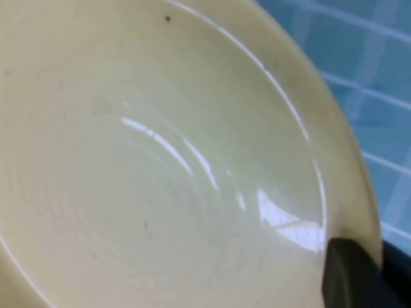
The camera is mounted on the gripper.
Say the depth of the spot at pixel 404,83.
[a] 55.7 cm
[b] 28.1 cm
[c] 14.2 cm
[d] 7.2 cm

[b]

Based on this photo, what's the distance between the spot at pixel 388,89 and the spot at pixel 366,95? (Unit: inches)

0.6 in

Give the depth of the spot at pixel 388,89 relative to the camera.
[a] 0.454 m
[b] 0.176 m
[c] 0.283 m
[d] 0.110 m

[c]

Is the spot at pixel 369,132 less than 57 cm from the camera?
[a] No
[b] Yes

[b]

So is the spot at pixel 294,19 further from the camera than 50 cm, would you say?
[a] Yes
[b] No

[b]

